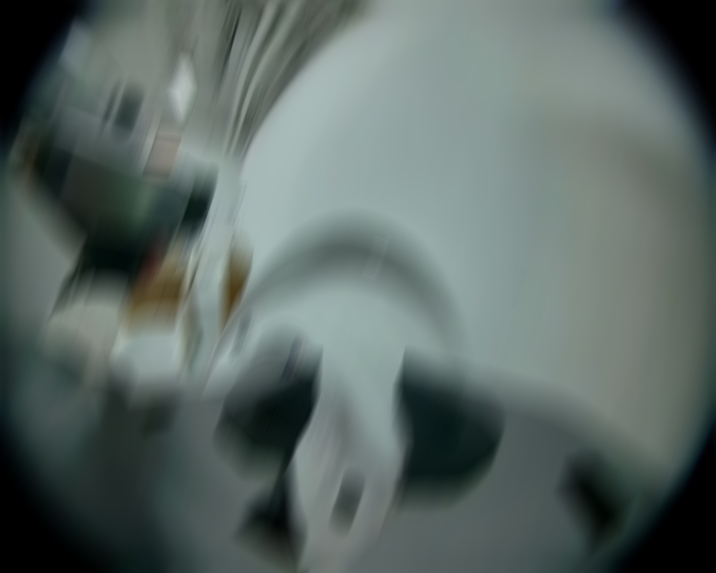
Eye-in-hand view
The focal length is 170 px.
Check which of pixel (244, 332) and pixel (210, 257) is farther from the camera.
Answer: pixel (210, 257)
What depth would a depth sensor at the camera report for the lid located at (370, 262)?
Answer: Roughly 0.174 metres from the viewpoint.
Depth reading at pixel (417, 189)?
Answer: 0.185 metres from the camera.
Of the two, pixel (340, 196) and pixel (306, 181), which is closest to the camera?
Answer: It's pixel (340, 196).
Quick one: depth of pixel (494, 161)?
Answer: About 0.120 metres.
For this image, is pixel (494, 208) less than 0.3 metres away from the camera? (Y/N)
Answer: Y
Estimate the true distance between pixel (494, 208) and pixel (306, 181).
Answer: It's about 0.431 metres.
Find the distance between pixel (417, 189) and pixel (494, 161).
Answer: Straight line: 0.092 metres.
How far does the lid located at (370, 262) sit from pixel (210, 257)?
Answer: Around 0.823 metres, point to point.
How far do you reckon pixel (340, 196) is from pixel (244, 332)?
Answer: Somewhere around 0.271 metres.
